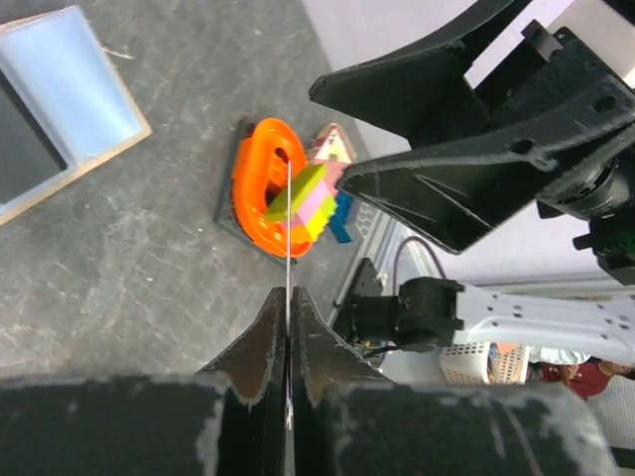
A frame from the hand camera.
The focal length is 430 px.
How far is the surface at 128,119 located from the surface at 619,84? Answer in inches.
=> 12.0 inches
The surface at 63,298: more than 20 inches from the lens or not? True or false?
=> false
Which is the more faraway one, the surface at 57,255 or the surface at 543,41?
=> the surface at 57,255
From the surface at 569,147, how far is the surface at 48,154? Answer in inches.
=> 11.8 inches
